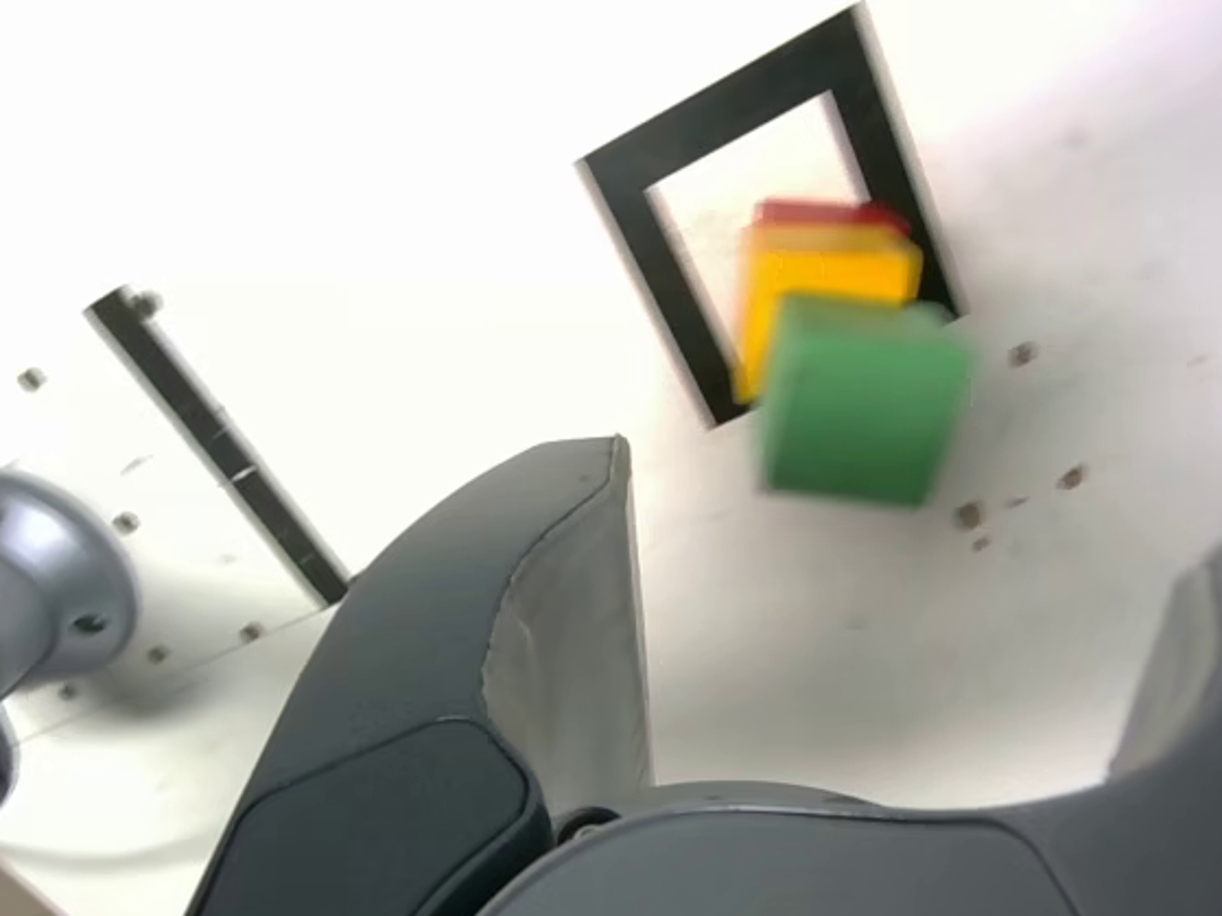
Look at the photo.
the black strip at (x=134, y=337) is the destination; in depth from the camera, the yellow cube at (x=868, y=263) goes farther
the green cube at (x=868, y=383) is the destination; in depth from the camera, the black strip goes closer
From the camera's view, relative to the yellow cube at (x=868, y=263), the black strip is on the left.
